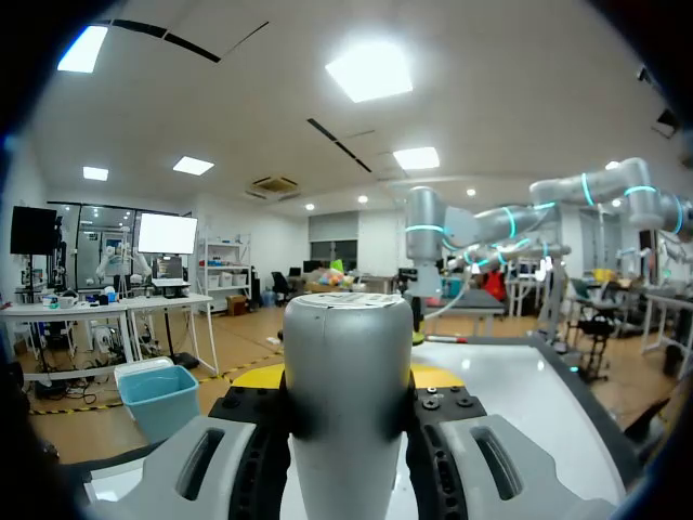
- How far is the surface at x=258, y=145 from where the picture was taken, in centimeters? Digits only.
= 260.8
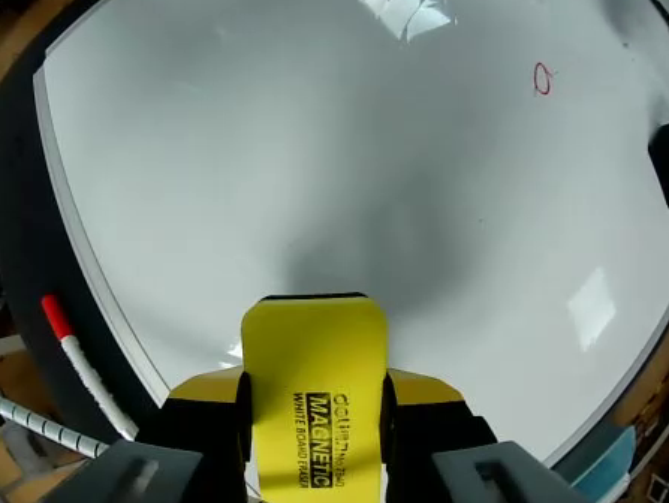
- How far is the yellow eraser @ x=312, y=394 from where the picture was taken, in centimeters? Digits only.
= 9.1
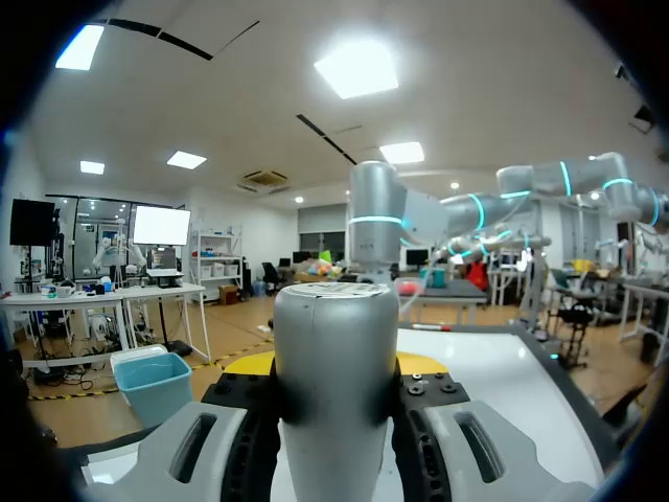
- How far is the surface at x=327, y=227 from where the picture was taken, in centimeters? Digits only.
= 567.6
